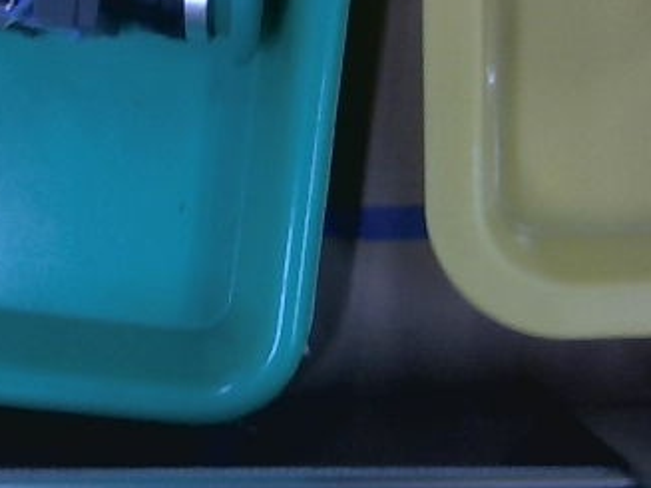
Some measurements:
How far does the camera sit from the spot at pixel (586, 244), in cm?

About 26 cm.

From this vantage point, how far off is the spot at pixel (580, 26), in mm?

About 257 mm.

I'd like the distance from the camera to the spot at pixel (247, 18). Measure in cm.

About 23 cm.

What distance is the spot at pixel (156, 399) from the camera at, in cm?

About 24 cm.

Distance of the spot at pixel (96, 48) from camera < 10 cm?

No.

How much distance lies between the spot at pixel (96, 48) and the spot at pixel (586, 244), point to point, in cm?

About 15 cm.

